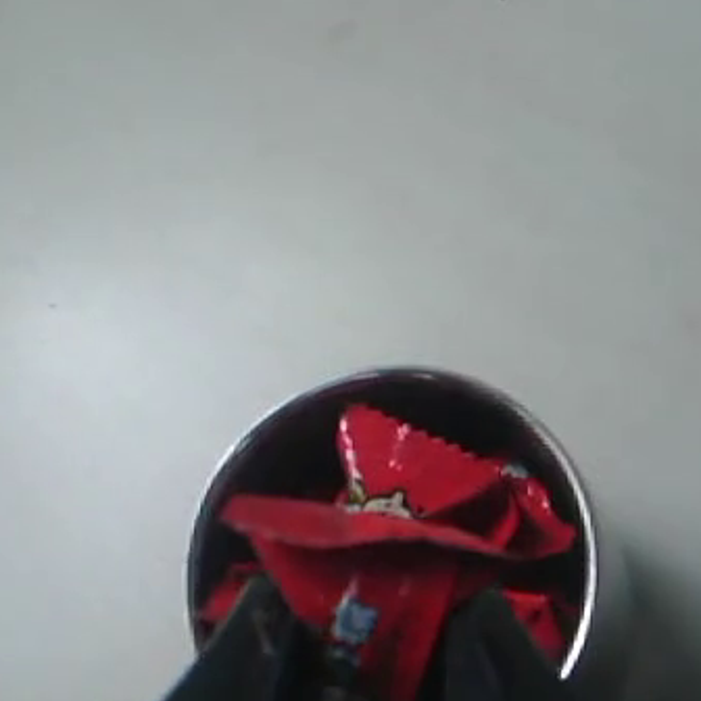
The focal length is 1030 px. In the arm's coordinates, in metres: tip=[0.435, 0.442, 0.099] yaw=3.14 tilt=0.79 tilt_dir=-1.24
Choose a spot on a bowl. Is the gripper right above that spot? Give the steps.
Bowl: at (286, 451)
Going straight down, the gripper lands at: (373, 648)
Gap right in the picture ≈ -0.028 m
Gap up in the picture ≈ 0.039 m
Picture right, in the arm's axes = (cos(yaw), sin(yaw)) = (cos(3.14), sin(3.14)) = (-1.000, 0.002)
Picture up, in the arm's axes = (-sin(yaw), cos(yaw)) = (-0.002, -1.000)
Move = gap right × picture right + gap up × picture up = -0.028 × (-1.000, 0.002) + 0.039 × (-0.002, -1.000) = (0.028, -0.039) m
New position = tip + move = (0.435, 0.442) + (0.028, -0.039) = (0.463, 0.403) m
Length of the move = √(0.028² + (-0.039)²) = 0.048 m
Lined up (within 0.02 m)? 0.048 ≥ 0.02, so no
